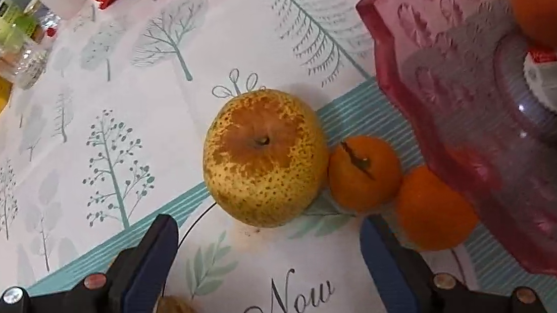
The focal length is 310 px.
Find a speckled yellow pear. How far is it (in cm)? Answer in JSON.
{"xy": [266, 154], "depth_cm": 13.8}
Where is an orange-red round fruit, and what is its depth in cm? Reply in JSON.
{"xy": [364, 172], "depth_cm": 14.1}
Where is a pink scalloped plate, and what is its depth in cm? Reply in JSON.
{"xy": [451, 47], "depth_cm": 16.0}
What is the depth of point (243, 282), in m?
0.173
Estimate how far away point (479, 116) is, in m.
0.141
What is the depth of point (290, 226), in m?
0.177
